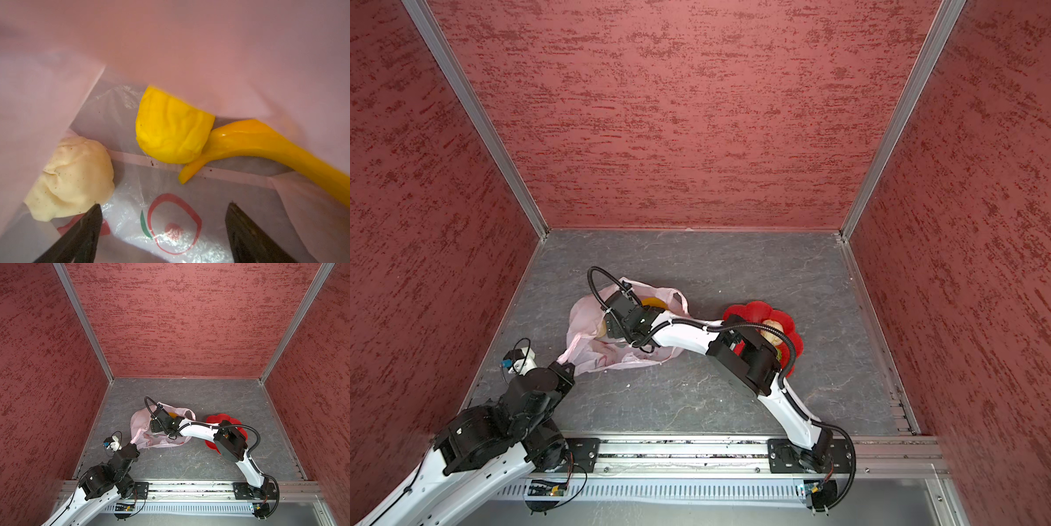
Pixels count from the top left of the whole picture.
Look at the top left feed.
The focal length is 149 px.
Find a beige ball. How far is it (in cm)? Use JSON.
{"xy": [76, 177], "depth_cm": 13.1}
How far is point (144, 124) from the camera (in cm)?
12.8
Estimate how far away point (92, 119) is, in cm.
19.0
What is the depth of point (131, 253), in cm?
14.1
